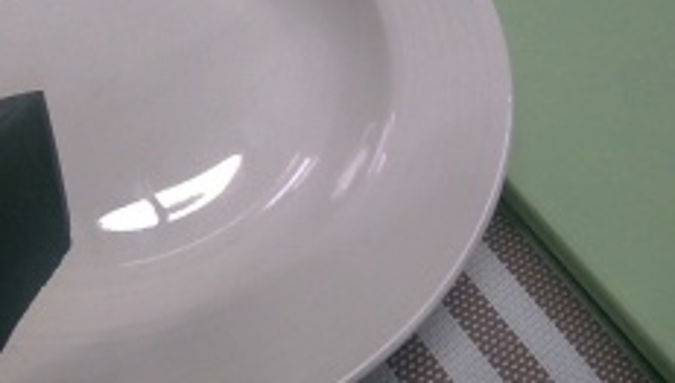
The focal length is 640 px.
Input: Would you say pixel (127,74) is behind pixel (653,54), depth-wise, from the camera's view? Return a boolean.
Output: False
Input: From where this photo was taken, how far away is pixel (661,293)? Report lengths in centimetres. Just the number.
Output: 17.7
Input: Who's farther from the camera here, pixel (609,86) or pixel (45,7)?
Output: pixel (609,86)
